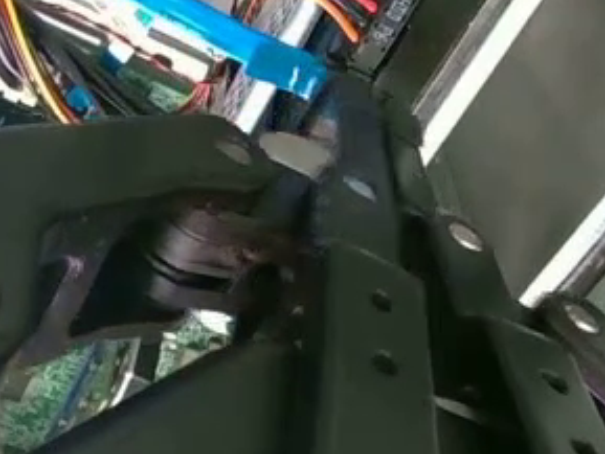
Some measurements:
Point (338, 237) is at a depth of 104 mm.
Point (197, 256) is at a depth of 110 mm.
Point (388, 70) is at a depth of 183 mm.
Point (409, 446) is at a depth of 74 mm.
